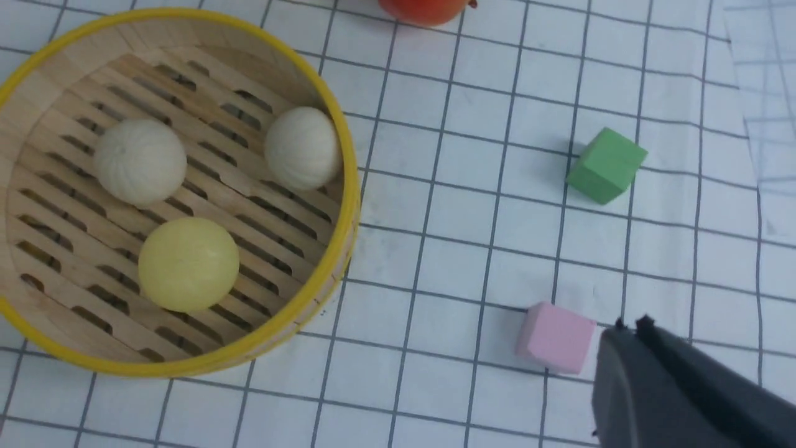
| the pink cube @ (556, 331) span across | 0.042 m |
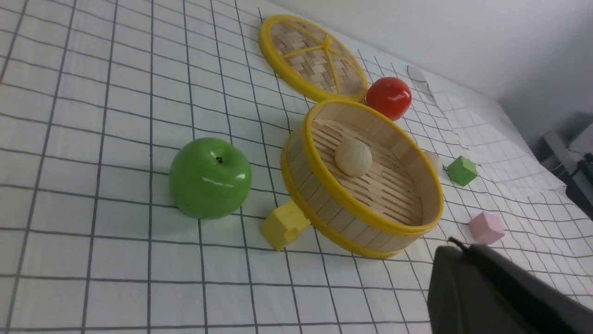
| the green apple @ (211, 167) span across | 0.078 m |
